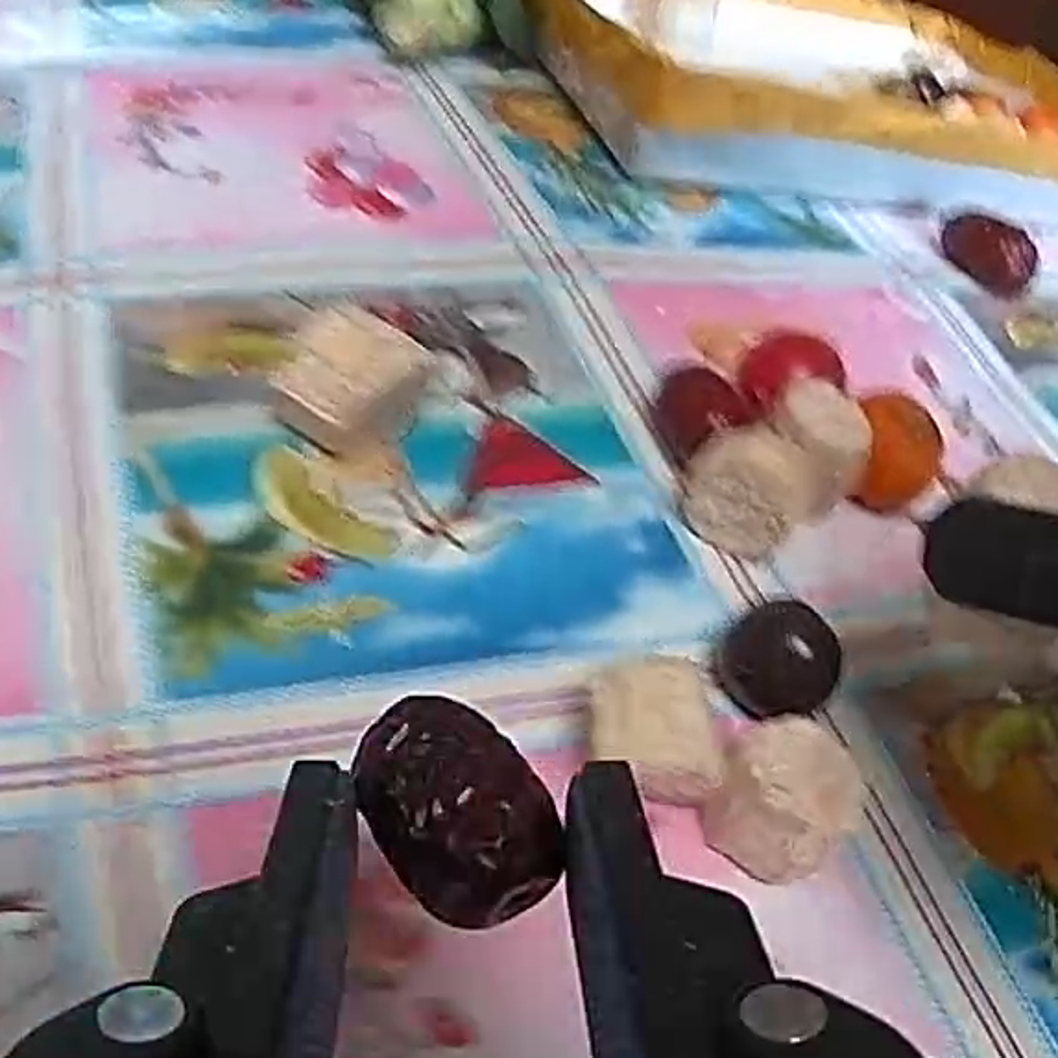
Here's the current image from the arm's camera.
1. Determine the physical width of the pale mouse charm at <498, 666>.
I can't answer that: there isn't a pale mouse charm in the photo.
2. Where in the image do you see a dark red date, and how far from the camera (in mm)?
<460, 817>, 124 mm
